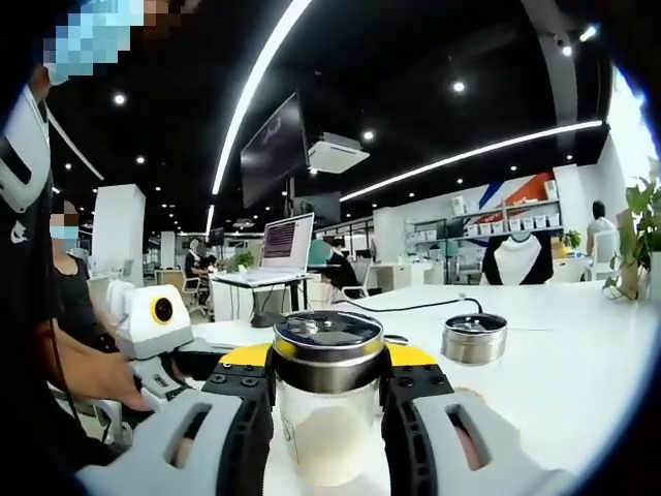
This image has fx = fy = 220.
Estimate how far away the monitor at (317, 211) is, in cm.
226.2
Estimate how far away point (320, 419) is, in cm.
7.8
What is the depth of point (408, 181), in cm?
497.0
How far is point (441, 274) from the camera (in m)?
3.713
